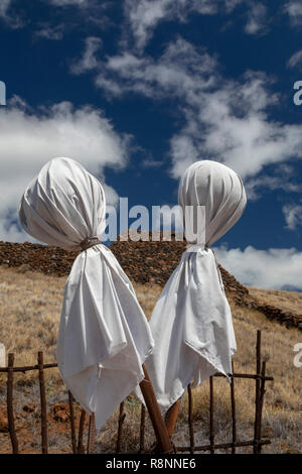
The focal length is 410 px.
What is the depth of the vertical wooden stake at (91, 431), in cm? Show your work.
Edge pixels: (92, 415), (90, 453)
Real size ≈ 27.2 cm
Size in pixels = √((92 − 90)² + (453 − 415)²) = 38 px
Depth = focal length × real size ÷ size in pixels = 410 × 27.2 ÷ 38 = 293.5 cm
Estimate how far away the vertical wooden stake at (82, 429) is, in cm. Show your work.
Edge pixels: (82, 409), (80, 453)
Real size ≈ 32.2 cm
Size in pixels = √((82 − 80)² + (453 − 409)²) = 44 px
Depth = focal length × real size ÷ size in pixels = 410 × 32.2 ÷ 44 = 300.0 cm
